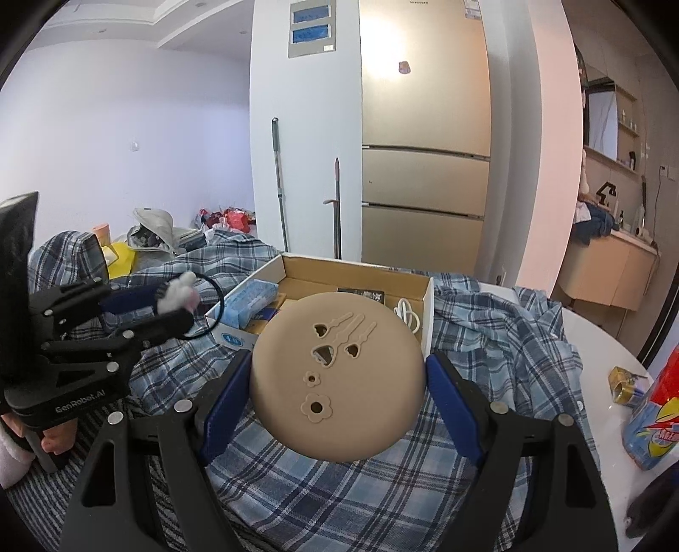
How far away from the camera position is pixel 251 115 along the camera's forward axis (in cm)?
149.0

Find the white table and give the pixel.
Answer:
[594, 336]

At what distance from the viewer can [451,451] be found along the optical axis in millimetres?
169

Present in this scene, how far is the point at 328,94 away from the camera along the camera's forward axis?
4.252ft

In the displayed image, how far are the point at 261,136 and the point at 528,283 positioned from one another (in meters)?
1.86

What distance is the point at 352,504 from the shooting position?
5.30 inches

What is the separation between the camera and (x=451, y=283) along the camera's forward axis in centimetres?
42.7

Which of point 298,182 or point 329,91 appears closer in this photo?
point 329,91

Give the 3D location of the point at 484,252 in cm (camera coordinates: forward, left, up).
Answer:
(146.5, -92.7, 19.8)

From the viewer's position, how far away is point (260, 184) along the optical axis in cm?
173.0

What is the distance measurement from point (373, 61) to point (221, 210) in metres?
2.81

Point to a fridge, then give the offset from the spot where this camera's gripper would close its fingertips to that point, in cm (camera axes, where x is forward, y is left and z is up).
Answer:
(425, 170), offset (78.8, -33.9, 48.0)

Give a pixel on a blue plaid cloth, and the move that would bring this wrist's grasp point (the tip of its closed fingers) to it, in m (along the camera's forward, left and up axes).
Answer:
[488,340], offset (0.150, -0.185, -0.034)

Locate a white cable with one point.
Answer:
(410, 316)

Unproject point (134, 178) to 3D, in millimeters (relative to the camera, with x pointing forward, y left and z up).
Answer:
(1805, 1985, 1018)

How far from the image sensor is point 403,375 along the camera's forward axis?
105 millimetres

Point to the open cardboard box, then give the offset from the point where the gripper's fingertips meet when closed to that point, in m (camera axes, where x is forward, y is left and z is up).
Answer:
[352, 272], offset (0.257, -0.020, 0.053)

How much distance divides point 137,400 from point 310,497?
0.629 feet

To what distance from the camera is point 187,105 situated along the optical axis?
2032mm

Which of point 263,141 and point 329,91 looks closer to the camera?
point 329,91

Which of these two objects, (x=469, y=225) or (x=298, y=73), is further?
(x=298, y=73)

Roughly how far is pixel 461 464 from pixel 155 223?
622 mm
